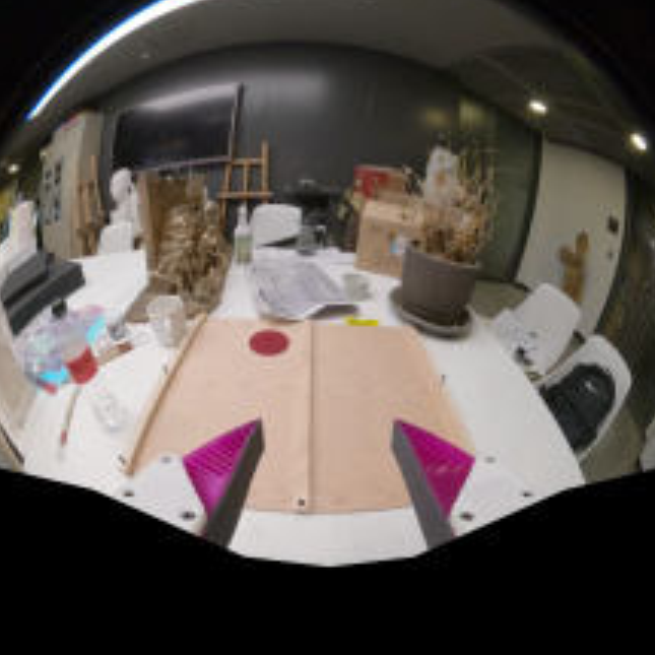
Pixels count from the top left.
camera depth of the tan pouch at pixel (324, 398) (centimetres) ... Not visible.
viewer distance to the cluttered white table at pixel (507, 418) (centimetres) ... 43.1
